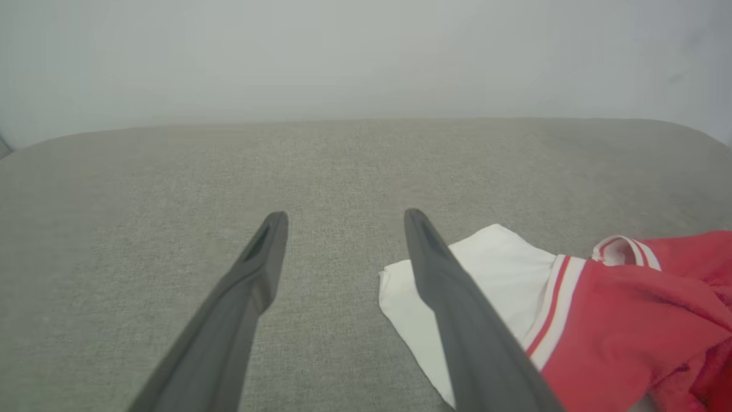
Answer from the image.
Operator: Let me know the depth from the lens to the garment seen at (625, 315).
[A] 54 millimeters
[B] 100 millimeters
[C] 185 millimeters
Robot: [C] 185 millimeters
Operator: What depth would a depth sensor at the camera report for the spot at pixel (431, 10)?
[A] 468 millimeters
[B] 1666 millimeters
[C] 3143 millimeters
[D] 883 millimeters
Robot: [A] 468 millimeters
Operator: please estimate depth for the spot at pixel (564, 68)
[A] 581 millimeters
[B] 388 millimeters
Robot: [A] 581 millimeters
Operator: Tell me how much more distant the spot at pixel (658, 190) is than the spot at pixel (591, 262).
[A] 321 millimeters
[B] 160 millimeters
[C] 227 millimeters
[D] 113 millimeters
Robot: [D] 113 millimeters
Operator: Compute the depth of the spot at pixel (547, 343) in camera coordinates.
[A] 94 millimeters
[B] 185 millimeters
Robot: [B] 185 millimeters
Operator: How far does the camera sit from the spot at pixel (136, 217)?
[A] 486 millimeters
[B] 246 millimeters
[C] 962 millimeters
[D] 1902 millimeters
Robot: [B] 246 millimeters
